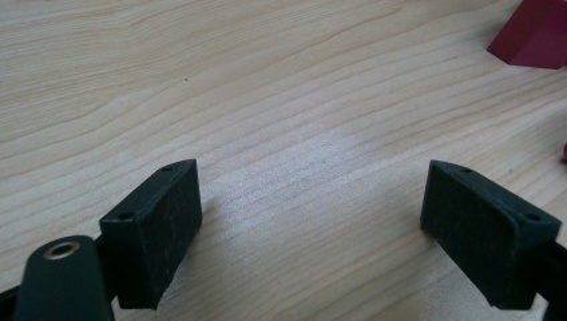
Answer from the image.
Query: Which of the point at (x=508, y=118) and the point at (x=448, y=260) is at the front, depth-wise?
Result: The closer one is the point at (x=448, y=260).
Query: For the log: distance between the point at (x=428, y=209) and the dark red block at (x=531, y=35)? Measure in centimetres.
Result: 9.8 centimetres
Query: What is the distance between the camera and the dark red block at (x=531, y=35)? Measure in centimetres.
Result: Depth: 12.5 centimetres.
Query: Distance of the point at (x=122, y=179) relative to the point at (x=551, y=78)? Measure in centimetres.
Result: Around 19.3 centimetres.
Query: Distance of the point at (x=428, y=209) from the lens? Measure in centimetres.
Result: 9.3 centimetres.
